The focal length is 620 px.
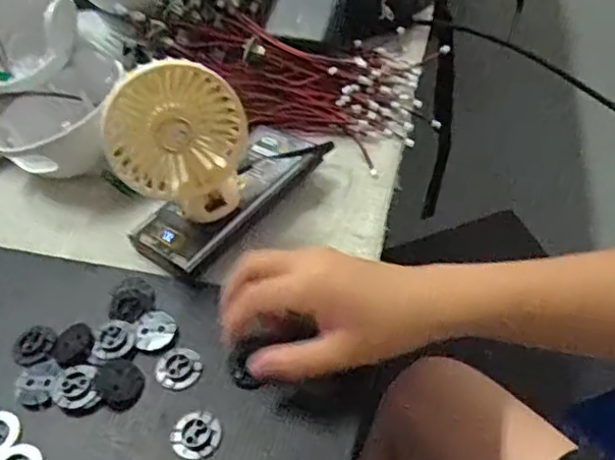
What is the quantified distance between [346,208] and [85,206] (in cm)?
21.1

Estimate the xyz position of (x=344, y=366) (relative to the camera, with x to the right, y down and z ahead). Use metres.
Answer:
(0.021, 0.076, 0.347)

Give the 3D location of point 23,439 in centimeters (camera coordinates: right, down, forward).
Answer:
(-16.5, 12.2, 36.2)

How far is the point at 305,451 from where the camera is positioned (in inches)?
13.72

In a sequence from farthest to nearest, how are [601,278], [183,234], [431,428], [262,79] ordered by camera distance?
[431,428] → [262,79] → [183,234] → [601,278]

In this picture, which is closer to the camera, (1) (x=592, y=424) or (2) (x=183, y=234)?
(2) (x=183, y=234)

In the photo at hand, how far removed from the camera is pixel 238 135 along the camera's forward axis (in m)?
0.416

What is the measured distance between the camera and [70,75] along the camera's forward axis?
0.547 metres

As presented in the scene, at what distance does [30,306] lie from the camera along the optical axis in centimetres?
42.7

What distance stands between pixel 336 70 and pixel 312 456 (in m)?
0.335

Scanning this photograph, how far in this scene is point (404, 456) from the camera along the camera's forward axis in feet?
2.265

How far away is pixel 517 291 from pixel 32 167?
1.221ft

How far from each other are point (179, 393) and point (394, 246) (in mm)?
786

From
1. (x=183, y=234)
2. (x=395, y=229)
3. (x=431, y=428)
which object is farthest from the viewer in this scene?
(x=395, y=229)

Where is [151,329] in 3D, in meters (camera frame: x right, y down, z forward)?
(-0.102, 0.064, 0.405)

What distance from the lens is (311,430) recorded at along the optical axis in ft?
1.176

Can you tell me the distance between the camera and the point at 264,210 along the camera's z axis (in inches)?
18.30

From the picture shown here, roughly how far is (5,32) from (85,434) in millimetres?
374

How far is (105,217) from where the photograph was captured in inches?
19.44

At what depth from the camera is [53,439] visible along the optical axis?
0.361 meters

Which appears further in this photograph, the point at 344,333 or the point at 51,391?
the point at 51,391

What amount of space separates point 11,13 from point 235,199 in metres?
0.285

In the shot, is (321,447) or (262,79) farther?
(262,79)
